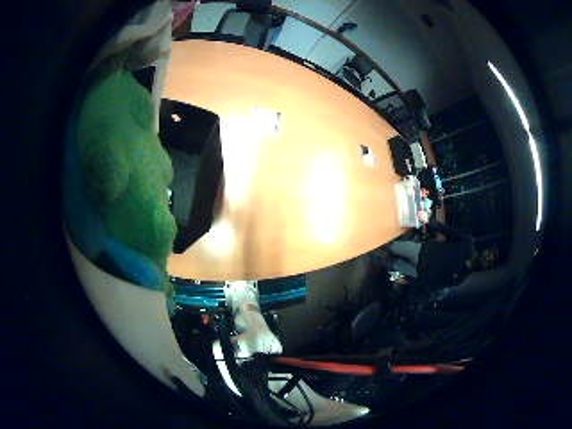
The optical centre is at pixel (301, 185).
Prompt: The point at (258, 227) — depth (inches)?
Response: around 19.2 inches

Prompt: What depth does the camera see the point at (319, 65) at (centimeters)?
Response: around 207.1 centimeters

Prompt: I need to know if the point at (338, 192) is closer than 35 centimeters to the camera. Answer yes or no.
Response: no

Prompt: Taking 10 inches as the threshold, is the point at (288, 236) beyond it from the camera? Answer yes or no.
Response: yes

